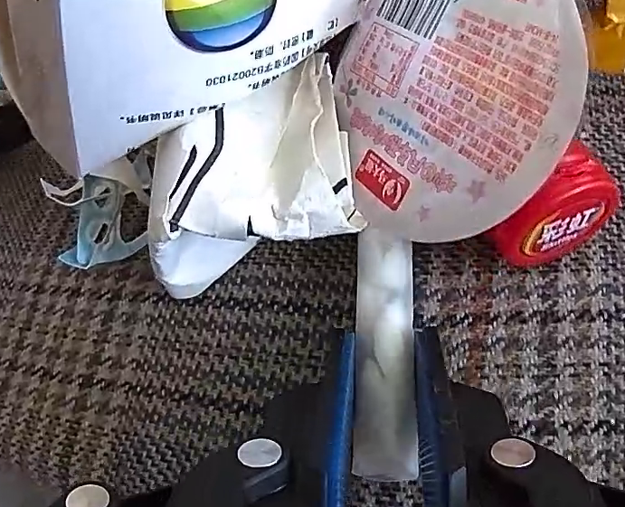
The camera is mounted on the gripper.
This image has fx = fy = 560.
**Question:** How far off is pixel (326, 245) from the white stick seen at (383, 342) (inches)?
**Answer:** It comes to 1.5 inches.

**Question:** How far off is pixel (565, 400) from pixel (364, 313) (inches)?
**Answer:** It comes to 2.0 inches.

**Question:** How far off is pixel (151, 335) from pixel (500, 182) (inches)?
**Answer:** It comes to 4.0 inches.

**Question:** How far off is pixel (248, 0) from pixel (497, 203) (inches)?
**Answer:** It comes to 2.5 inches.

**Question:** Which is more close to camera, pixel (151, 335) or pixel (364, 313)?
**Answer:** Pixel (364, 313) is closer.

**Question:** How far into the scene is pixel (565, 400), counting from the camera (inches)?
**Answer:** About 4.4 inches from the camera.

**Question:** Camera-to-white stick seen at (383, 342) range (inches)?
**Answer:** Its depth is about 4.8 inches.

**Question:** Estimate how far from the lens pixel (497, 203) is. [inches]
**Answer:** Estimated at 3.8 inches.

